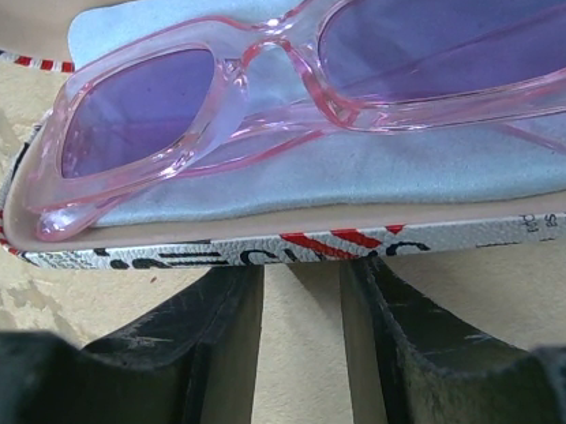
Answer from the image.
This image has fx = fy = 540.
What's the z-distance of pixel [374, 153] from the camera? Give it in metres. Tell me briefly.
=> Approximately 0.096 m.
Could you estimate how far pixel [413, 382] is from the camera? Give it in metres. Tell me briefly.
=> 0.049 m.
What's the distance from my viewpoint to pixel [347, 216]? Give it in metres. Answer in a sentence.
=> I'd say 0.095 m.
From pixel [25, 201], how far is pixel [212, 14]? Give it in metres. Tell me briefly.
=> Just about 0.061 m.
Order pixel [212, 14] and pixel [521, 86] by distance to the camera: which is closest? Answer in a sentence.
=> That would be pixel [521, 86].
